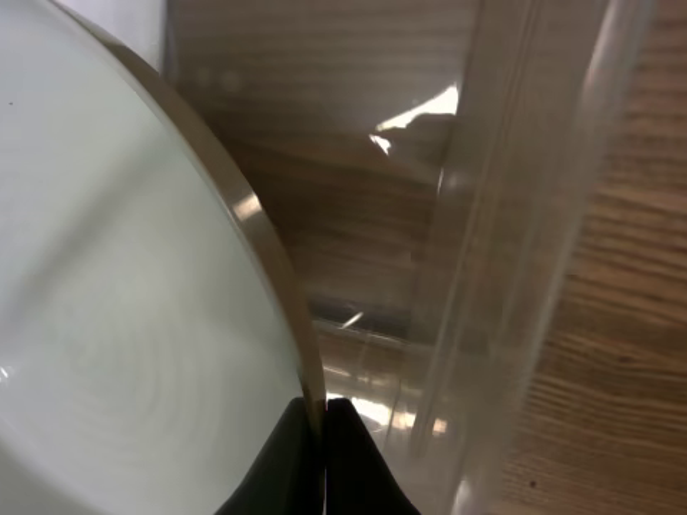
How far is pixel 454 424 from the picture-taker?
0.789 ft

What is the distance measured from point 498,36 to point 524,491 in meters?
0.218

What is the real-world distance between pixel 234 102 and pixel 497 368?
183 mm

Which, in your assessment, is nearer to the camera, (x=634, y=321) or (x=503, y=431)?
(x=634, y=321)

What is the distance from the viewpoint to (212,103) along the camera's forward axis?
0.228 metres

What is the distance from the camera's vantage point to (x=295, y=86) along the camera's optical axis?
0.218 m

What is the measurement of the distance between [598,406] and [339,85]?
0.193 metres

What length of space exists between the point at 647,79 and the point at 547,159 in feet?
0.152

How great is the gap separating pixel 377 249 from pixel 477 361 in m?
0.073

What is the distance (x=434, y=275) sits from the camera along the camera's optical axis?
22.6 centimetres

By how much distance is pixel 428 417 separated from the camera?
242 millimetres

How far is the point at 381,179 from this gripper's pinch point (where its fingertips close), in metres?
0.147

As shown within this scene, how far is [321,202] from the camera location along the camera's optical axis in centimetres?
22.9

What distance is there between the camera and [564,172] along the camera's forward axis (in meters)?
0.205

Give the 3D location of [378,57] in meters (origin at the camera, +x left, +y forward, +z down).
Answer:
(-0.015, 0.209, -0.090)

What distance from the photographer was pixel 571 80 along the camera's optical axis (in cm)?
19.7

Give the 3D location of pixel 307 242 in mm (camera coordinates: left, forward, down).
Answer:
(19, 235, -8)

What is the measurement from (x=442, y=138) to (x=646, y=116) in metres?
0.080

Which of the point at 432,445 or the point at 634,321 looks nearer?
the point at 634,321

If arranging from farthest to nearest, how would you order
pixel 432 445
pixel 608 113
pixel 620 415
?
pixel 432 445, pixel 620 415, pixel 608 113

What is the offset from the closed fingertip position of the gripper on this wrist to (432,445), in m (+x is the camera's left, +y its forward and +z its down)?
(-0.052, 0.151, 0.064)

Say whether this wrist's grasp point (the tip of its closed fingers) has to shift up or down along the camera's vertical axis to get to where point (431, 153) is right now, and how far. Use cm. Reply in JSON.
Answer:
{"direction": "up", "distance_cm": 8.2}

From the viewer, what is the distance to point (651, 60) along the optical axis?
0.623ft

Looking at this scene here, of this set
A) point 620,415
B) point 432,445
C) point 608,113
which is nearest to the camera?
point 608,113

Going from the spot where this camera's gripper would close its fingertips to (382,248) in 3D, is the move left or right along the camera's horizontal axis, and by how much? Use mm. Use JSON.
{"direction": "right", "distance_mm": 25}

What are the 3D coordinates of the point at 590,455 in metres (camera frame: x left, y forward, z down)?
(-0.119, 0.230, 0.096)

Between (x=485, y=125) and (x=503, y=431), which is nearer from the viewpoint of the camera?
(x=485, y=125)
